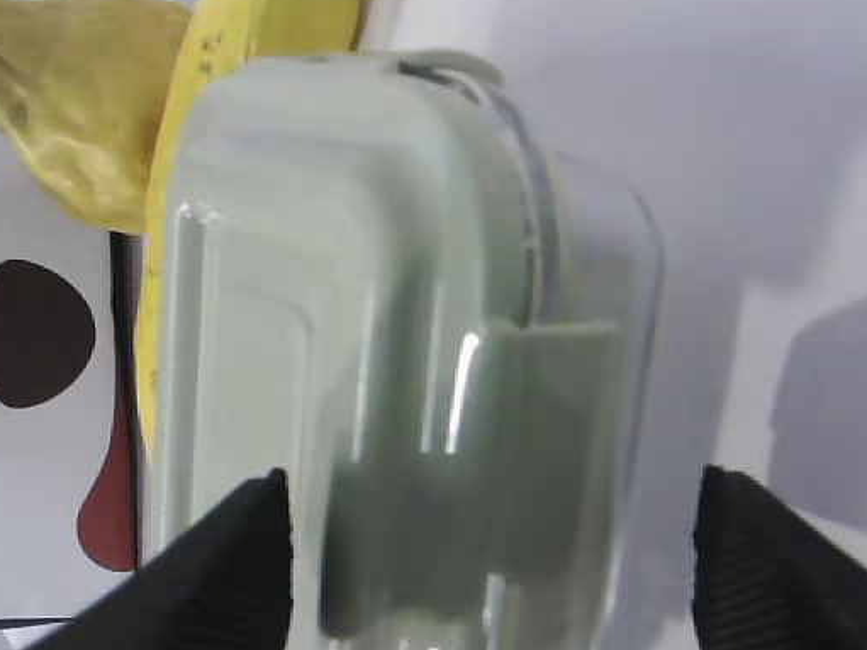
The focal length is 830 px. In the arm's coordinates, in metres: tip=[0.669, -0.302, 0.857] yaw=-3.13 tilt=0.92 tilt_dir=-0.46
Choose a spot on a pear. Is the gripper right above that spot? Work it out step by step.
Pear: pixel (51, 102)
Where the gripper would land: (488, 525)
Offset right in the picture ≈ -0.170 m
Offset up in the picture ≈ 0.088 m
Picture right, in the arm's axes = (cos(yaw), sin(yaw)) = (cos(-3.13), sin(-3.13)) = (-1.000, -0.012)
Picture up, in the arm's axes = (-sin(yaw), cos(yaw)) = (0.012, -1.000)
Move = offset right × picture right + offset up × picture up = -0.170 × (-1.000, -0.012) + 0.088 × (0.012, -1.000) = (0.171, -0.086) m
Goal = tip + move = (0.669, -0.302) + (0.171, -0.086) = (0.840, -0.388) m
Distance to move = √(0.171² + (-0.086)²) = 0.191 m
Lined up (within 0.02 m)? 0.191 ≥ 0.02, so no
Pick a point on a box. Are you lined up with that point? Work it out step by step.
Box: pixel (409, 401)
Where the gripper would land: (488, 525)
Offset right in the picture ≈ -0.001 m
Offset up in the picture ≈ 0.019 m
Picture right, in the arm's axes = (cos(yaw), sin(yaw)) = (cos(-3.13), sin(-3.13)) = (-1.000, -0.012)
Picture up, in the arm's axes = (-sin(yaw), cos(yaw)) = (0.012, -1.000)
Move = offset right × picture right + offset up × picture up = -0.001 × (-1.000, -0.012) + 0.019 × (0.012, -1.000) = (0.001, -0.019) m
Goal = tip + move = (0.669, -0.302) + (0.001, -0.019) = (0.670, -0.321) m
Distance to move = √(0.001² + (-0.019)²) = 0.019 m
Lined up (within 0.02 m)? 0.019 < 0.02, so yes
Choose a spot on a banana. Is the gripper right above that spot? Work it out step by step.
Banana: pixel (274, 26)
Where the gripper would land: (488, 525)
Offset right in the picture ≈ -0.097 m
Offset up in the picture ≈ 0.098 m
Picture right, in the arm's axes = (cos(yaw), sin(yaw)) = (cos(-3.13), sin(-3.13)) = (-1.000, -0.012)
Picture up, in the arm's axes = (-sin(yaw), cos(yaw)) = (0.012, -1.000)
Move = offset right × picture right + offset up × picture up = -0.097 × (-1.000, -0.012) + 0.098 × (0.012, -1.000) = (0.098, -0.097) m
Goal = tip + move = (0.669, -0.302) + (0.098, -0.097) = (0.767, -0.399) m
Distance to move = √(0.098² + (-0.097)²) = 0.138 m
Lined up (within 0.02 m)? 0.138 ≥ 0.02, so no
